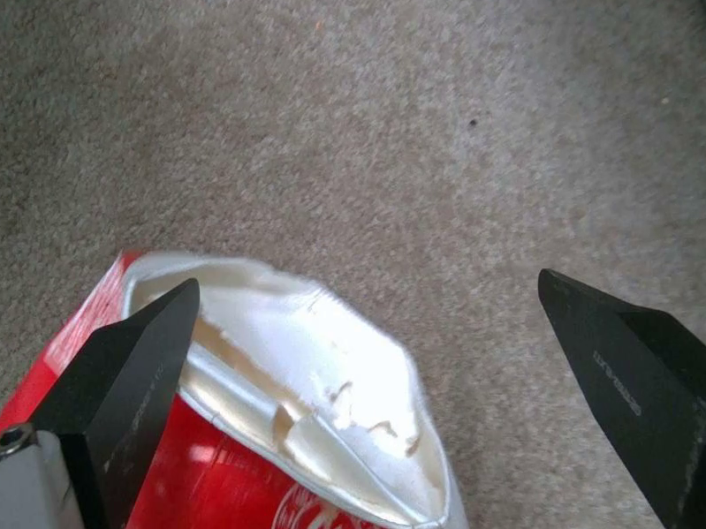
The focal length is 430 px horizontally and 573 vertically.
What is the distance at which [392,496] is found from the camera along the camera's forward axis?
0.139 meters

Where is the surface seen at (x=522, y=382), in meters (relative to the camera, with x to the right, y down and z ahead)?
(0.069, 0.037, 0.178)

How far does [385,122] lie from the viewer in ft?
0.648

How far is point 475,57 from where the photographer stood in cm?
21.4

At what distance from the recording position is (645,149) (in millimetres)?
216

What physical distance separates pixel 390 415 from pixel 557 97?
0.147m

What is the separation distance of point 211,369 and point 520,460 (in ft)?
0.397

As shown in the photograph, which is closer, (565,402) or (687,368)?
(687,368)

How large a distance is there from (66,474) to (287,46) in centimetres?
16.5

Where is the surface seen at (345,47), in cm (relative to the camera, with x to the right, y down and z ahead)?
(-0.4, -7.6, 20.4)

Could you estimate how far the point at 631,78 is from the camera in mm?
225

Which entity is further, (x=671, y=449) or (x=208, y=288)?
(x=208, y=288)

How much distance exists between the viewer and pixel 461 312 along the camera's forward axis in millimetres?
181

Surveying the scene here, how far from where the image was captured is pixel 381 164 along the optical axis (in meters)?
0.192

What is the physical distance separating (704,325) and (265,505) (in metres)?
0.199

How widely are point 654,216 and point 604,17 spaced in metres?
0.084

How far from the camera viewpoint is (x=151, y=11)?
0.630 ft

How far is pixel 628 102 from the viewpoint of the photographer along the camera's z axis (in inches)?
8.72

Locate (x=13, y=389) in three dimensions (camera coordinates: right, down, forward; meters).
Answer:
(-0.122, 0.034, 0.147)

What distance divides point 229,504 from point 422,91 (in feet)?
0.510

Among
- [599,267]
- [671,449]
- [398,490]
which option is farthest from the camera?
[599,267]

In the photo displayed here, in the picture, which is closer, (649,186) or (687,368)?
(687,368)

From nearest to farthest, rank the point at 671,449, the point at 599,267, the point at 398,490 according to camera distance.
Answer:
the point at 671,449 → the point at 398,490 → the point at 599,267
